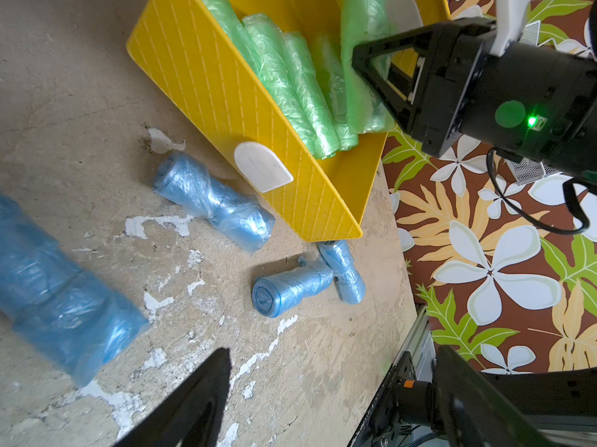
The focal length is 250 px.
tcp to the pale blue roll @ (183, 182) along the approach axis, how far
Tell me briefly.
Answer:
120 mm forward.
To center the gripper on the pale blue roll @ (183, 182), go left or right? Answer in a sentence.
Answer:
For the pale blue roll @ (183, 182), it's left.
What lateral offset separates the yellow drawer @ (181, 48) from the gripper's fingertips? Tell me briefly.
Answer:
Just about 84 mm left.
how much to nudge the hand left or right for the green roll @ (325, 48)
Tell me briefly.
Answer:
Roughly 11 mm left.
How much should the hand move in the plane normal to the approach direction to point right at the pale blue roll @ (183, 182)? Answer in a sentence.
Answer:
It's 116 mm left and 26 mm up in the gripper's frame.
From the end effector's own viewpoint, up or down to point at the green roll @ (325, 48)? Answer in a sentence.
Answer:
Move up in the image.
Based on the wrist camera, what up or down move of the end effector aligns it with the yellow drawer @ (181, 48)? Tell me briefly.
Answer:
104 mm up in the wrist view.
